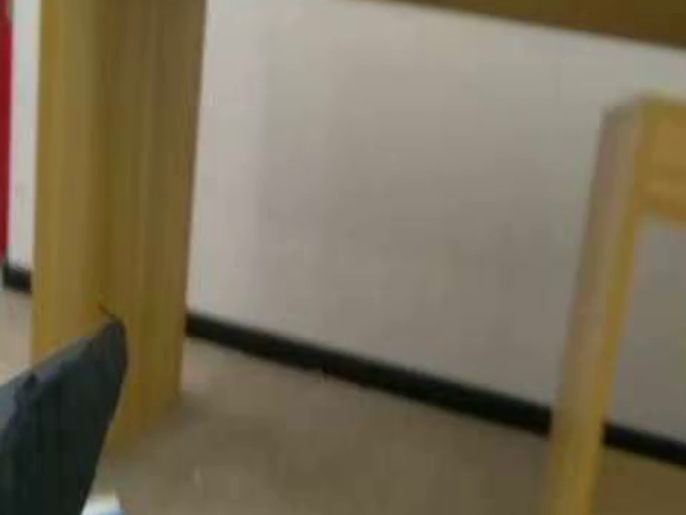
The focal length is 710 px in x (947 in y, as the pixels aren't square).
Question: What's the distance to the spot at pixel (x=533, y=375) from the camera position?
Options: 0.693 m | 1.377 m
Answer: 1.377 m

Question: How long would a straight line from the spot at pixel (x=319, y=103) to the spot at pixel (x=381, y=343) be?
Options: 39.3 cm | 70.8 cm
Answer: 39.3 cm

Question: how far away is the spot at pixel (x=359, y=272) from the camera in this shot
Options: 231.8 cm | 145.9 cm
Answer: 145.9 cm

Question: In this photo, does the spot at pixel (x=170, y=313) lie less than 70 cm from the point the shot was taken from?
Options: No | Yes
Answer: No

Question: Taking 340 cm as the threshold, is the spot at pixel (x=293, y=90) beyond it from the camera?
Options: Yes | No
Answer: No

